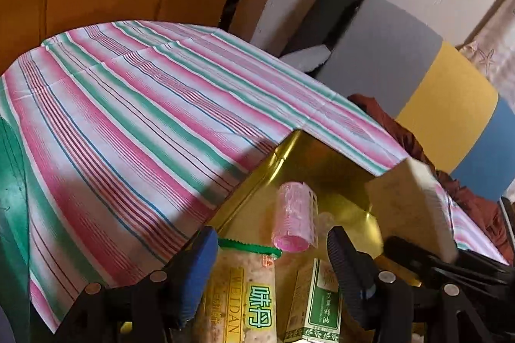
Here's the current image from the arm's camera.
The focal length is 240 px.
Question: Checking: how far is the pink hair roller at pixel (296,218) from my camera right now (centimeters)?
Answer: around 19.6 cm

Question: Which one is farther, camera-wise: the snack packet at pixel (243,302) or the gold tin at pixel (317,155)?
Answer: the gold tin

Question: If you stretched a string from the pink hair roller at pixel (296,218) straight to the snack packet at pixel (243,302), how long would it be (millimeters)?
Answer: around 85 mm

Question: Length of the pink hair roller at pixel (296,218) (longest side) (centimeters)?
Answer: around 6.6 cm

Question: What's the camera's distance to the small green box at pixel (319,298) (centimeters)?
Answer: around 14.9 cm

